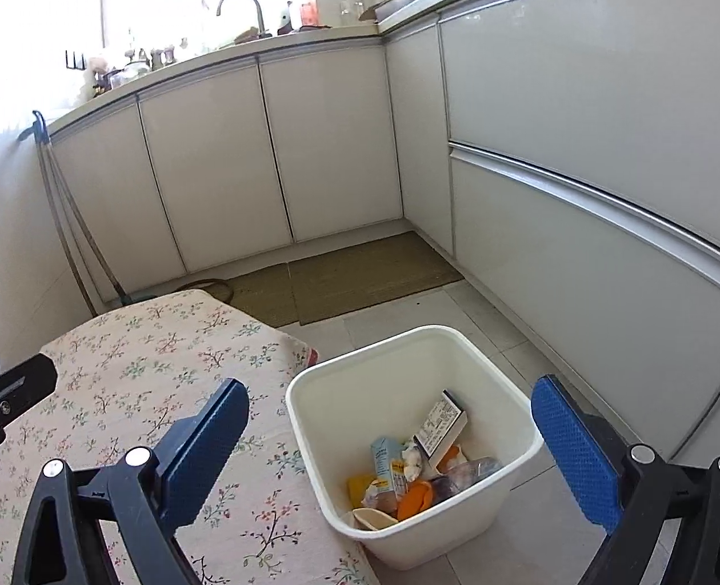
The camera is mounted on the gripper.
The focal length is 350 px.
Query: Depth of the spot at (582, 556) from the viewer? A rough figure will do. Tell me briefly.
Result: About 33 cm.
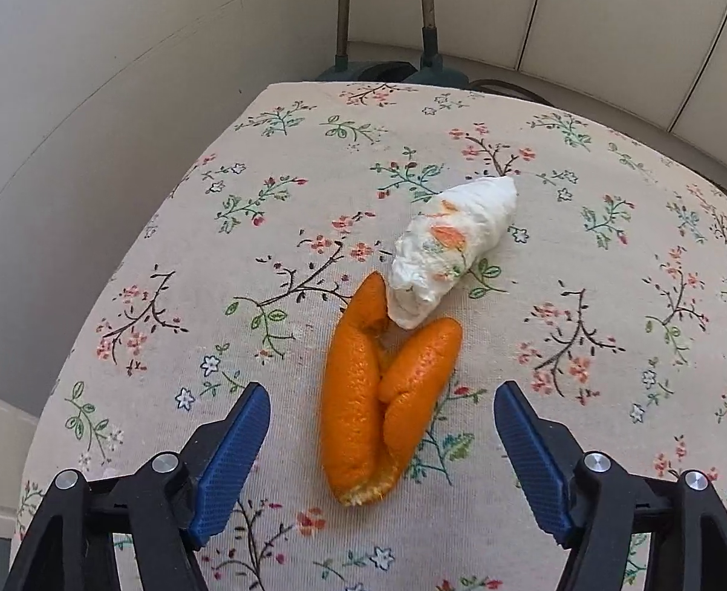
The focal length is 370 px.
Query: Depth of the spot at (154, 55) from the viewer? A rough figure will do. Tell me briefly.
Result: About 27 cm.
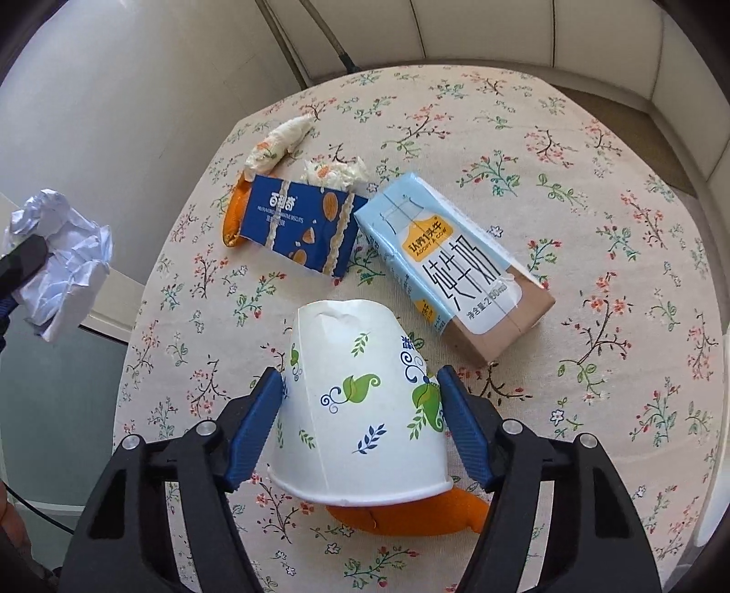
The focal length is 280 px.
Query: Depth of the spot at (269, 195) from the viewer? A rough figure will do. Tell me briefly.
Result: About 20 cm.
